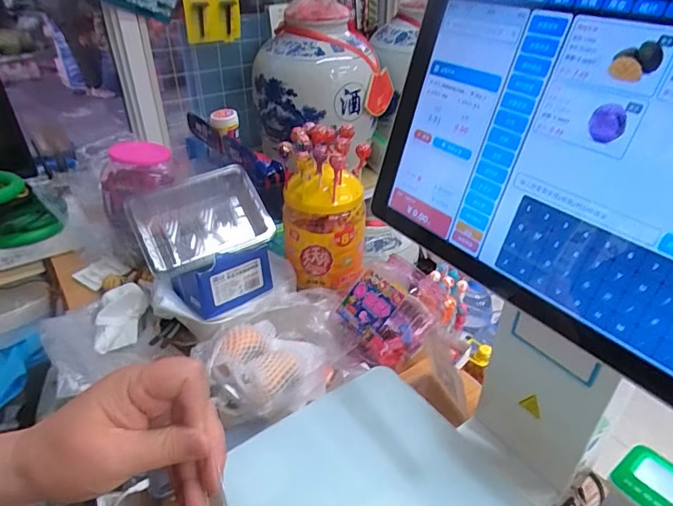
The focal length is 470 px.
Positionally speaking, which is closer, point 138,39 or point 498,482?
point 498,482

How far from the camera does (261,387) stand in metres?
0.601

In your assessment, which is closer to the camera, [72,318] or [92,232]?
[72,318]

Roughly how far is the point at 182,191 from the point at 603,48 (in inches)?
26.42

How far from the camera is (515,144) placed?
1.205ft

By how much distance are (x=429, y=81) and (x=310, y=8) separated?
97.3 cm

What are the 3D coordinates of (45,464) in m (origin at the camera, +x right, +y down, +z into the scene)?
(-0.166, 0.121, 0.266)

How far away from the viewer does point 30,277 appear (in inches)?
40.36

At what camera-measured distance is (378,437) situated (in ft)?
1.745

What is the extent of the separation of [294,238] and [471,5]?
46.9cm

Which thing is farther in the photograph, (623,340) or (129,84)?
(129,84)

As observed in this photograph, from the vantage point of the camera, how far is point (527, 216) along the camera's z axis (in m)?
0.361

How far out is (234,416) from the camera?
0.648m

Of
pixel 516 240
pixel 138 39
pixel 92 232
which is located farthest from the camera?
pixel 138 39

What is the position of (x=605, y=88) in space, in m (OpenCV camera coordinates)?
(0.179, -0.109, 0.310)

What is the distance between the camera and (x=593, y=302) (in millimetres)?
327

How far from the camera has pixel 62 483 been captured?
0.265 m

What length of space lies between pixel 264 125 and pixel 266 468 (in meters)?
1.036

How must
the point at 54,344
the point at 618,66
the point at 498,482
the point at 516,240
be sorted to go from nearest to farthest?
the point at 618,66 → the point at 516,240 → the point at 498,482 → the point at 54,344

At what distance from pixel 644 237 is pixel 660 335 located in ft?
0.206

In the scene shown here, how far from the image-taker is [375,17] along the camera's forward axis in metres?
1.776

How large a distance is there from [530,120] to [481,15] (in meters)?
0.102

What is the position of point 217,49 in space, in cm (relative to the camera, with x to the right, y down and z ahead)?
(-35.0, -59.7, 136.8)
